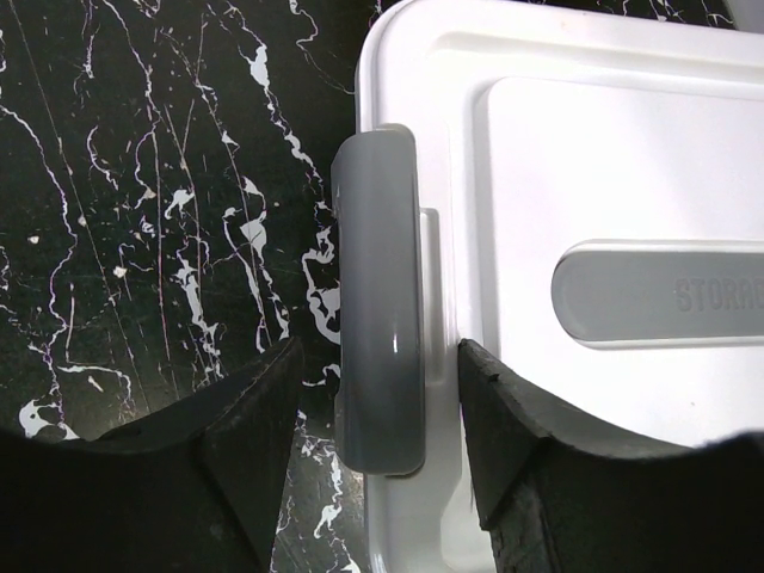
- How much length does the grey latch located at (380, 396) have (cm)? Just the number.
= 10.0
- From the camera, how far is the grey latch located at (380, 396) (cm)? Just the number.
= 13.2
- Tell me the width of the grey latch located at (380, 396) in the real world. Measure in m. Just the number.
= 0.023
